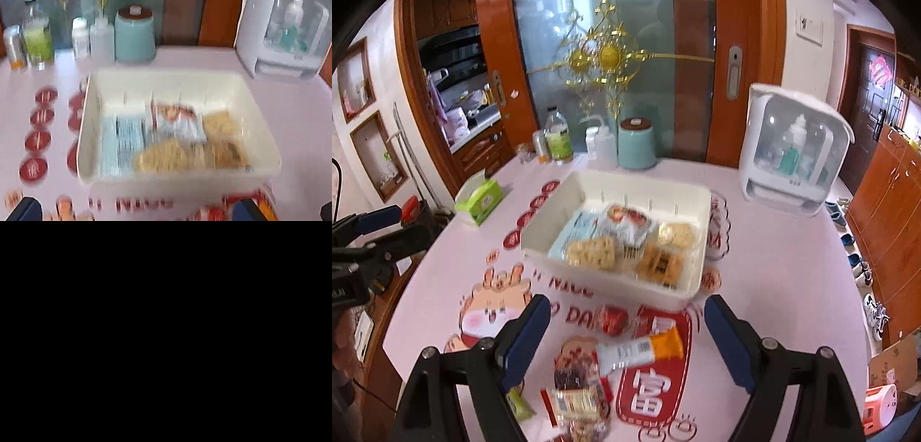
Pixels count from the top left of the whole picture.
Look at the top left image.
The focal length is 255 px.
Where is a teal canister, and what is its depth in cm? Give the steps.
Pixel: (136, 37)
Edges: (114, 35), (154, 33)
Size in the image = sqrt((154 - 114)**2 + (35 - 33)**2) = 40 px
Physical size ~ 10.1 cm
Depth = focal length * physical size / size in the image = 255 * 10.1 / 40 = 64.4 cm
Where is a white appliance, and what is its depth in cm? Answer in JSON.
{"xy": [289, 29], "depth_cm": 53.3}
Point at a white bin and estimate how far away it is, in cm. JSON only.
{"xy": [177, 182], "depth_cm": 35.3}
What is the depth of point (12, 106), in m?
0.543
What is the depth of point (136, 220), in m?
0.378
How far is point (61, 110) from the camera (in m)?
0.534
